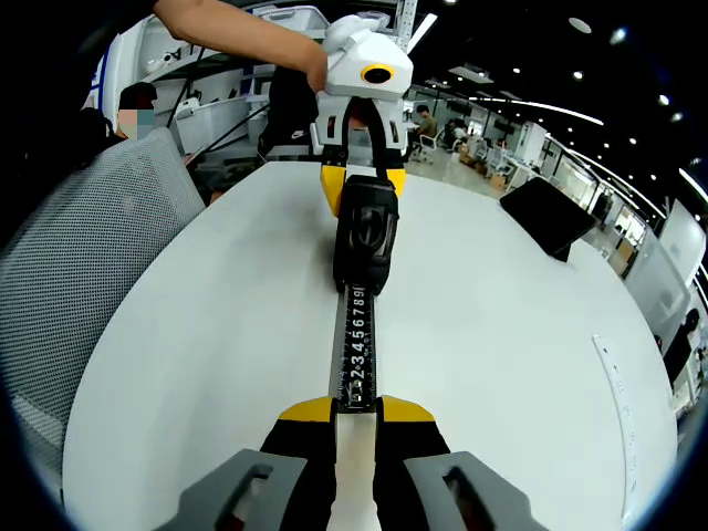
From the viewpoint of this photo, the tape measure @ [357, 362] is 14 cm away.
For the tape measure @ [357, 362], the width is 2 cm.
